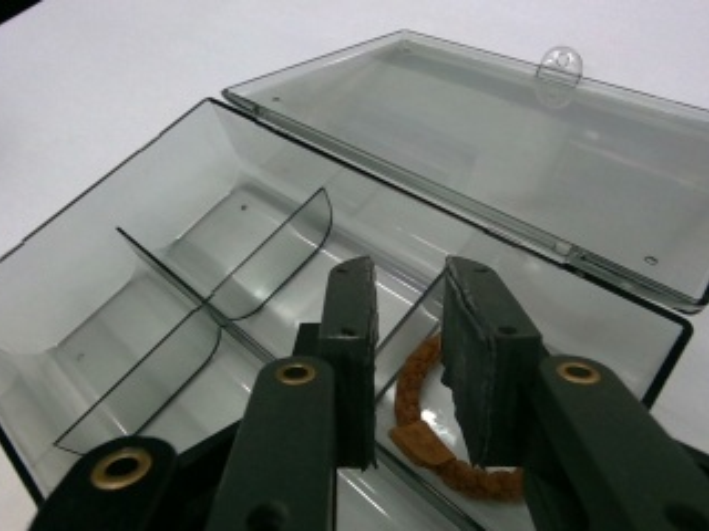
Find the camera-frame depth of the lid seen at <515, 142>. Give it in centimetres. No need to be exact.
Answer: I'd say 20 centimetres.
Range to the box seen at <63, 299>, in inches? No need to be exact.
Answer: The camera is 7 inches from the box seen at <63, 299>.
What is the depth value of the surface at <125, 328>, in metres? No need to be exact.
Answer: Roughly 0.19 metres from the viewpoint.
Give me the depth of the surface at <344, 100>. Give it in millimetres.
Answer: Close to 247 millimetres.
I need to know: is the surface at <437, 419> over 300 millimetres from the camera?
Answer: No
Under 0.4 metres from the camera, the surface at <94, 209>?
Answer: Yes
